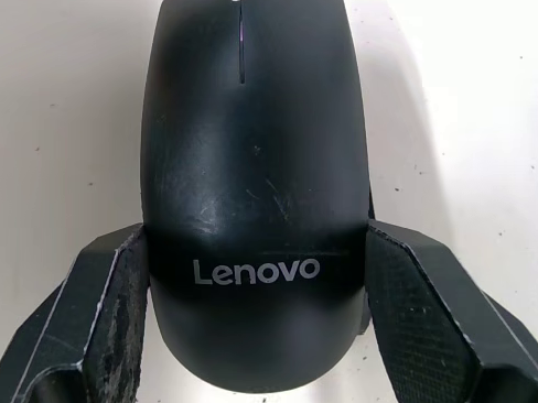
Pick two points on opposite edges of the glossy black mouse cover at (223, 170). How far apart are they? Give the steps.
Real size ≈ 5.1 cm
Endpoints: (142, 176), (366, 162)
Apparent size = √((366 - 142)² + (176 - 162)²) = 224 px
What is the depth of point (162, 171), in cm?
9.6
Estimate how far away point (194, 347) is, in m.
0.093
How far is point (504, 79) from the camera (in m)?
0.138
